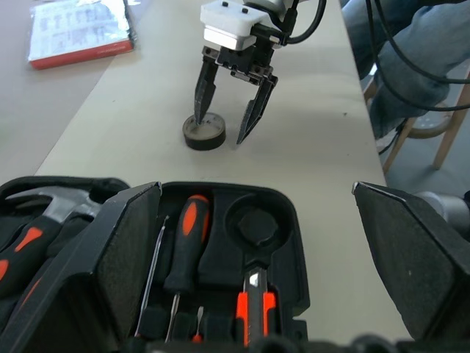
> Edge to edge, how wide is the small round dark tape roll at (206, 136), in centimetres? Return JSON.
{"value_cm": 4.4}
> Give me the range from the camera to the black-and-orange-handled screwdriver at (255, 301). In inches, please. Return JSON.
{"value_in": 7.8}
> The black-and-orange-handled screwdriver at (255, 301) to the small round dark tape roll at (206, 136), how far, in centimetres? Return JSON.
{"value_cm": 17.0}
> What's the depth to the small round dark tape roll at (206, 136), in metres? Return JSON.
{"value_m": 0.300}
